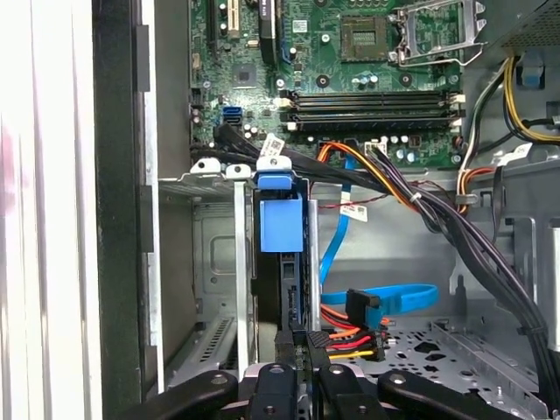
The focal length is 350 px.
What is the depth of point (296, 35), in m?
0.32
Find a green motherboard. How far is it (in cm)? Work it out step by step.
Position in the image: (335, 44)
Endpoints: (192, 84), (460, 84)
Span in the image = 460 - 192 = 268 px
Real span ~ 24.4 cm
Distance = focal length * real span / span in the image = 350 * 24.4 / 268 = 31.9 cm
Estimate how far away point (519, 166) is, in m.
0.23
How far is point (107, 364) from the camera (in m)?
0.16
